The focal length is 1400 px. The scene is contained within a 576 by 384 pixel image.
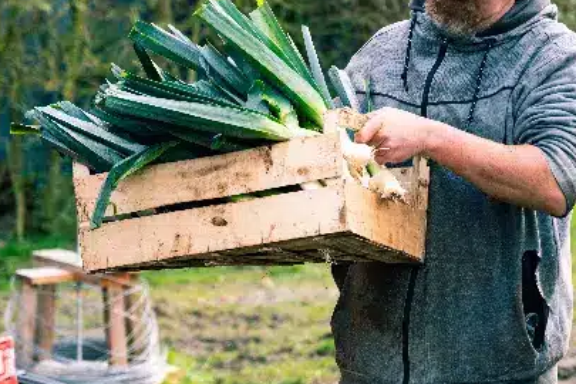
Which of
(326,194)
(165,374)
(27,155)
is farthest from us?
(27,155)

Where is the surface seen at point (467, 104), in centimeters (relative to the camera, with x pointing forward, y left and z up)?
(323, -41, 20)

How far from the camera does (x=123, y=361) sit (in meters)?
7.08

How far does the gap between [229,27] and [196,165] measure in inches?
12.7

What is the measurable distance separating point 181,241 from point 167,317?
255 inches

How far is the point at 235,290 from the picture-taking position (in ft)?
33.7

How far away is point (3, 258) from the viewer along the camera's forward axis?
11208mm

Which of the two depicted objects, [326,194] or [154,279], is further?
[154,279]

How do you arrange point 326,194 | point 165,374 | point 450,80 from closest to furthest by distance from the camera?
point 326,194 < point 450,80 < point 165,374

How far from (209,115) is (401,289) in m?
0.71

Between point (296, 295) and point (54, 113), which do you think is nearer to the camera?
point (54, 113)

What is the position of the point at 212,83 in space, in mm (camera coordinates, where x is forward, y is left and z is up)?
(3086, 166, 240)

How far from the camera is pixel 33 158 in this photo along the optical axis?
12492 millimetres

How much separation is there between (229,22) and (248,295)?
7176 mm

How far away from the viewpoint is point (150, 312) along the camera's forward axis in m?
7.37

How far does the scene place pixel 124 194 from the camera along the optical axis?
3.02 m

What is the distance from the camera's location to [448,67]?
329cm

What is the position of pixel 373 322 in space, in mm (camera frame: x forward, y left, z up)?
(3311, -202, -307)

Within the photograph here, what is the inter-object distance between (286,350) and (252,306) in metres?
1.19

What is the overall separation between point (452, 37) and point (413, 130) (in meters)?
0.46

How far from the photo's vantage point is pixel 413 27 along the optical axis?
11.2ft

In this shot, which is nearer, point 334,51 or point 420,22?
point 420,22

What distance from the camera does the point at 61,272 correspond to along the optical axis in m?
6.88
